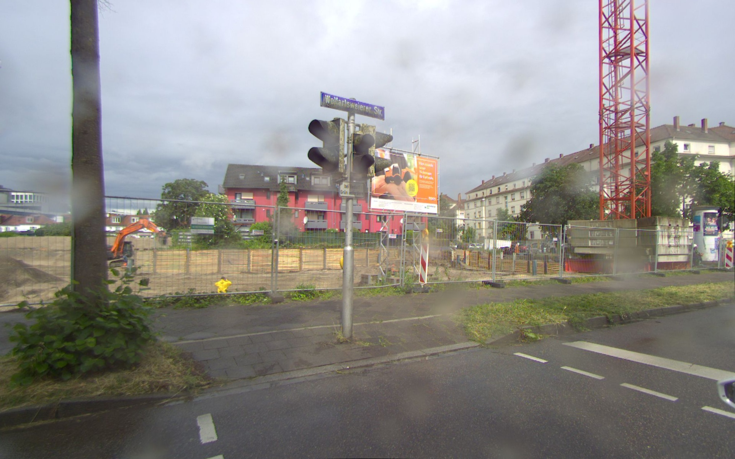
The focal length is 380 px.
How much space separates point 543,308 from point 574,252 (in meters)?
19.9

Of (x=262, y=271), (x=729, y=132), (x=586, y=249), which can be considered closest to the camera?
(x=586, y=249)

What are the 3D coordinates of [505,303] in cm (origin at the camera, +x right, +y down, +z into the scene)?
(276, 139, 772)

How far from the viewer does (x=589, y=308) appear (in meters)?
7.62

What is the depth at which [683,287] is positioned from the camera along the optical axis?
440 inches

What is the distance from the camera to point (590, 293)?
371 inches

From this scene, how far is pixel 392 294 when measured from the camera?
996cm

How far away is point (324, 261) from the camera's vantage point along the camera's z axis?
4608 centimetres

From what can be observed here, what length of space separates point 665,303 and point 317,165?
9.05 metres

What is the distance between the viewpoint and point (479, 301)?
25.4 feet

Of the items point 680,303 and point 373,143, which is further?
point 680,303

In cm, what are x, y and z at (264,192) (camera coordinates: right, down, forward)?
(-1666, -605, 5944)

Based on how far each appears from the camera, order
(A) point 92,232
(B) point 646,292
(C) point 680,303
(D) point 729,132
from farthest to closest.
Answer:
(D) point 729,132, (B) point 646,292, (C) point 680,303, (A) point 92,232

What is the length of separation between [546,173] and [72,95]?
44189 mm

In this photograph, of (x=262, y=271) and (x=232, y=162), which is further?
(x=232, y=162)

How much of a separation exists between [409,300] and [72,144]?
8001 mm

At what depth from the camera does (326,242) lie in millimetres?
47845

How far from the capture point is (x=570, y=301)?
8.27 meters

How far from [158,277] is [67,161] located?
3218 cm

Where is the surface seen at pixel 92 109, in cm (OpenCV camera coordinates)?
(-297, -125, 403)

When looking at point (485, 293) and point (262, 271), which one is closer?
point (485, 293)

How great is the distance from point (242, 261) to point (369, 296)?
3552cm

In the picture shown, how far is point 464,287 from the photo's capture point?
1015 centimetres
